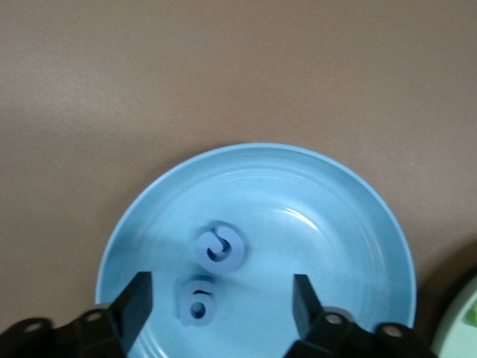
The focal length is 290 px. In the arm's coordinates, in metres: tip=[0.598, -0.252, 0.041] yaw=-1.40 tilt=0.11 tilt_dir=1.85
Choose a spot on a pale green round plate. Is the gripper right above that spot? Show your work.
Pale green round plate: at (456, 335)
Spot straight below the gripper: (230, 271)
Gap right in the image: about 0.152 m
Gap up in the image: about -0.049 m
Image right, in the arm's axes = (cos(yaw), sin(yaw)) = (cos(-1.40), sin(-1.40)) = (0.170, -0.985)
Image up, in the arm's axes = (-sin(yaw), cos(yaw)) = (0.985, 0.170)
Move = gap right * image right + gap up * image up = 0.152 * (0.170, -0.985) + (-0.049) * (0.985, 0.170) = (-0.022, -0.158) m
Goal = tip + move = (0.598, -0.252) + (-0.022, -0.158) = (0.576, -0.410) m
Length of the move = sqrt((-0.022)^2 + (-0.158)^2) = 0.160 m
Lined up (within 0.02 m)? 0.160 >= 0.02, so no
